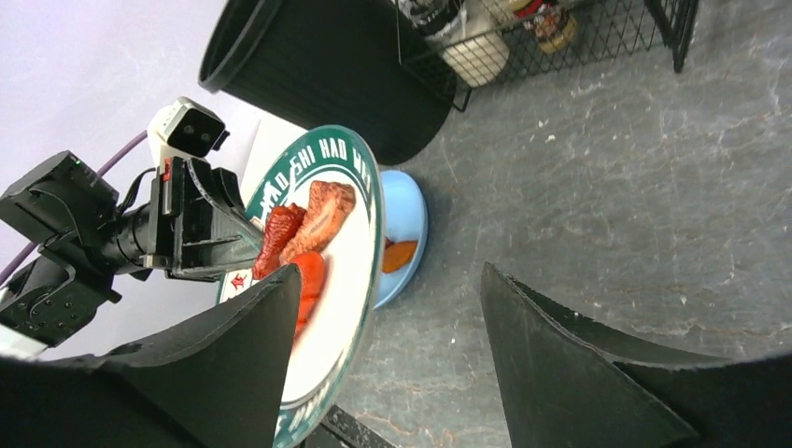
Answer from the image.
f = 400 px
Imagine the robot picked up the blue plate at (405, 205) and placed it at the teal-rimmed white plate at (328, 156). Would it have moved the object closer to the camera or farther from the camera?
Answer: closer
Which horizontal way, in image terms, does the teal-rimmed white plate at (328, 156) need to be moved to align with the gripper?
Answer: right
To open up space between the gripper and the blue plate at (405, 205), which way should the gripper move sideways?
Answer: left
